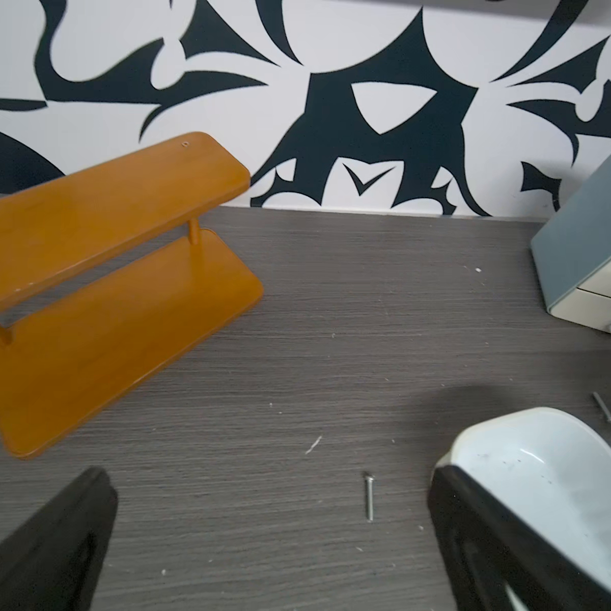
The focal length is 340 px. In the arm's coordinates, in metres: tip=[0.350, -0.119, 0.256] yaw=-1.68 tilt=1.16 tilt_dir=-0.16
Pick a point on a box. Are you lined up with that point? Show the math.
Box: pixel (560, 465)
Spot straight below the gripper: (229, 559)
Gap right in the image ≈ 0.315 m
Gap up in the image ≈ 0.069 m
Image right, in the arm's axes = (cos(yaw), sin(yaw)) = (cos(-1.68), sin(-1.68)) = (-0.109, -0.994)
Image up, in the arm's axes = (-sin(yaw), cos(yaw)) = (0.994, -0.109)
Move = gap right × image right + gap up × image up = 0.315 × (-0.109, -0.994) + 0.069 × (0.994, -0.109) = (0.034, -0.321) m
Goal = tip + move = (0.350, -0.119) + (0.034, -0.321) = (0.384, -0.440) m
Distance to move = √(0.034² + (-0.321)²) = 0.323 m
Lined up (within 0.02 m)? 0.323 ≥ 0.02, so no
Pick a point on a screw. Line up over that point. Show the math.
Screw: pixel (369, 496)
Spot straight below the gripper: (229, 559)
Gap right in the image ≈ 0.127 m
Gap up in the image ≈ 0.045 m
Image right, in the arm's axes = (cos(yaw), sin(yaw)) = (cos(-1.68), sin(-1.68)) = (-0.109, -0.994)
Image up, in the arm's axes = (-sin(yaw), cos(yaw)) = (0.994, -0.109)
Move = gap right × image right + gap up × image up = 0.127 × (-0.109, -0.994) + 0.045 × (0.994, -0.109) = (0.031, -0.131) m
Goal = tip + move = (0.350, -0.119) + (0.031, -0.131) = (0.381, -0.250) m
Distance to move = √(0.031² + (-0.131)²) = 0.135 m
Lined up already (within 0.02 m)? 0.135 ≥ 0.02, so no
